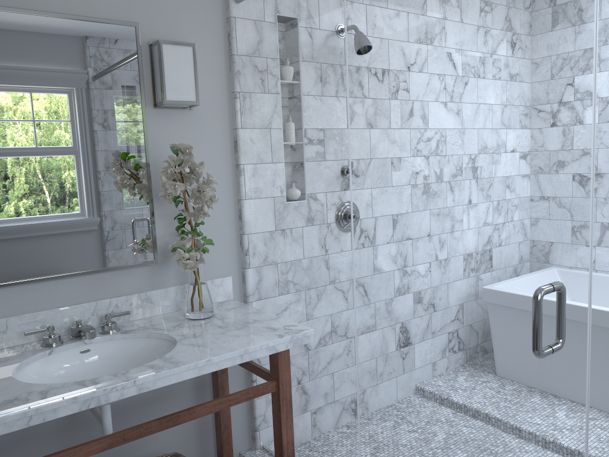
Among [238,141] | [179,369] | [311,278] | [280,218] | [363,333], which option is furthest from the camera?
[280,218]

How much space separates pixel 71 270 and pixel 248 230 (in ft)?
2.58

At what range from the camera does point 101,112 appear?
2.04m

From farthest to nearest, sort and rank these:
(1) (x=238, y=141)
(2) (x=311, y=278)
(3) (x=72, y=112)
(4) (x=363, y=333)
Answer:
(2) (x=311, y=278) → (4) (x=363, y=333) → (1) (x=238, y=141) → (3) (x=72, y=112)

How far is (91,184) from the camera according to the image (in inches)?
80.3

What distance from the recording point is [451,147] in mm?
5082

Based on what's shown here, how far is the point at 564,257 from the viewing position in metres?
4.82

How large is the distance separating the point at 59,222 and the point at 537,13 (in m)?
5.56

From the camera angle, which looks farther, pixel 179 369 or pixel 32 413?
pixel 179 369

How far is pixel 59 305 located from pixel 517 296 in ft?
11.3

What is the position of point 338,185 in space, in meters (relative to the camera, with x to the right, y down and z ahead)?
(0.31, -0.40, 4.91)

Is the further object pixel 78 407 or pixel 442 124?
pixel 442 124

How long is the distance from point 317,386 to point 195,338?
2630mm

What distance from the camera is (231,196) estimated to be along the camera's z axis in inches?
95.9

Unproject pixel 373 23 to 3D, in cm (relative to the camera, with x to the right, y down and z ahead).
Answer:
(71, -213, 549)

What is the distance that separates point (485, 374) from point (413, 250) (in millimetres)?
1164

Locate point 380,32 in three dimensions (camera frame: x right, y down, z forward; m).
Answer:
(0.79, -2.03, 5.45)

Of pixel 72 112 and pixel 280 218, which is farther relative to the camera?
pixel 280 218

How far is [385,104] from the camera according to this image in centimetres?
519

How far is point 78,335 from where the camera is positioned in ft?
6.46

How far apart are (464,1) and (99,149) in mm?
4809

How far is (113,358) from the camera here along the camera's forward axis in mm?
2005

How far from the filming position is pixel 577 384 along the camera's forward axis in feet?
12.3
